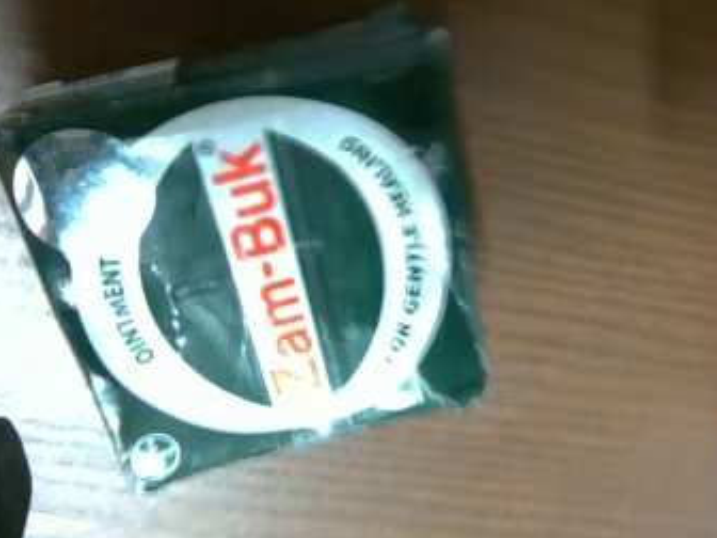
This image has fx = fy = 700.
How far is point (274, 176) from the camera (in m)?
0.09
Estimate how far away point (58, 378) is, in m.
0.13
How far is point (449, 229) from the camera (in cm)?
9.9
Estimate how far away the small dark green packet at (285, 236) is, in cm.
9.7
